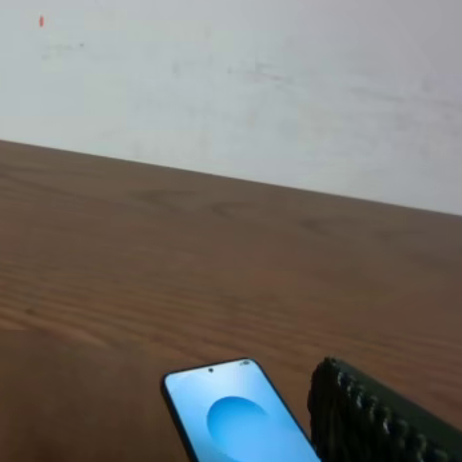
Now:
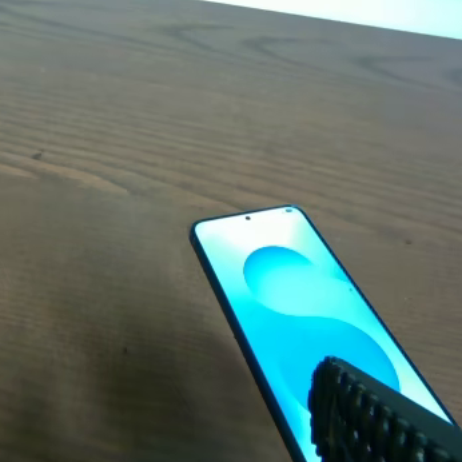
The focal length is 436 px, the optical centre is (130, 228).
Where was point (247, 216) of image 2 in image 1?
[210, 369]
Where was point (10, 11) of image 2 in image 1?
[12, 177]
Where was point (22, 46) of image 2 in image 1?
[21, 209]
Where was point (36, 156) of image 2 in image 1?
[29, 311]
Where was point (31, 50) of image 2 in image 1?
[28, 213]
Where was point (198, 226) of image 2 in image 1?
[168, 378]
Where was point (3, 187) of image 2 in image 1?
out of view
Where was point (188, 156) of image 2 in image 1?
[161, 311]
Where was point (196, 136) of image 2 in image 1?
[168, 293]
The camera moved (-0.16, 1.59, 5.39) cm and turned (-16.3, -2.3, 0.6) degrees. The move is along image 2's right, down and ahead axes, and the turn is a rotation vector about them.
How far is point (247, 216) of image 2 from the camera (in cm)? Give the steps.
Same point in image 1: (210, 369)
Lens distortion: small
Corrected for the turn = (210, 369) rotated by (16.3, 2.3, -0.6) degrees = (225, 240)
Shift in y = 240 − 216 = 24 px
Pixels from centre = 240 − 228 = 12 px
Depth = (focal length × move down − pixels from centre × move ahead) ÷ shift = (436 × 1.59 − 12 × 5.39) ÷ 24 = (693.24 − 64.68) ÷ 24 = 628.56 ÷ 24 = 26.2 cm
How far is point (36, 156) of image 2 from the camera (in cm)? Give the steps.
Same point in image 1: (29, 311)
Lens distortion: small
Corrected for the turn = (29, 311) rotated by (16.3, 2.3, -0.6) degrees = (49, 187)
Shift in y = 187 − 156 = 31 px
Pixels from centre = 187 − 228 = -41 px
Depth = (focal length × move down − pixels from centre × move ahead) ÷ shift = (436 × 1.59 − (-41) × 5.39) ÷ 31 = (693.24 − (-220.99)) ÷ 31 = 914.23 ÷ 31 = 29.5 cm
